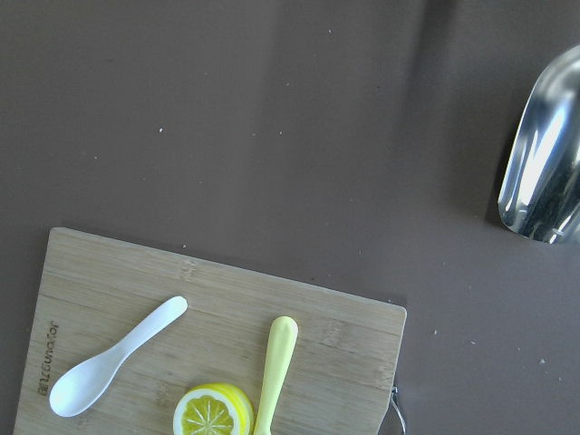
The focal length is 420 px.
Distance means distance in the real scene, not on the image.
Euclidean distance the point at (269,300) to the point at (172,62)	23 cm
the point at (488,25) depth (from camera)	33 cm
estimated depth of the point at (470,340)	33 cm
the point at (75,215) z-depth	40 cm
camera-to-point at (207,208) distance	38 cm
straight-line distance the point at (488,25) to the point at (44,240)	44 cm
the point at (44,240)/the point at (269,300) closer to camera	the point at (269,300)
measured depth of the point at (172,62)	39 cm
